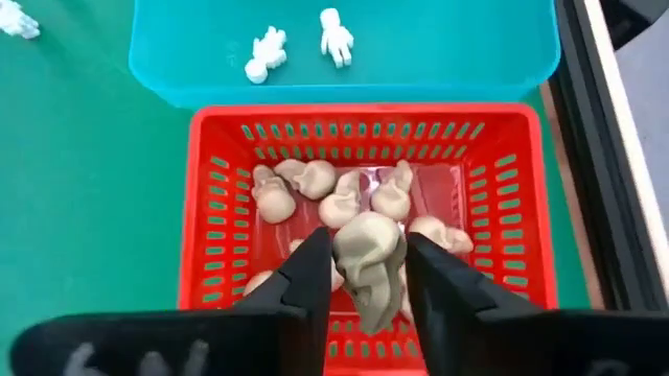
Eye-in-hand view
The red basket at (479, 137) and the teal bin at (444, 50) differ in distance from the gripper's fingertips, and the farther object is the teal bin.
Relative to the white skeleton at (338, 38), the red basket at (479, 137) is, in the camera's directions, 7.0 cm right, 6.6 cm down and 3.8 cm back.
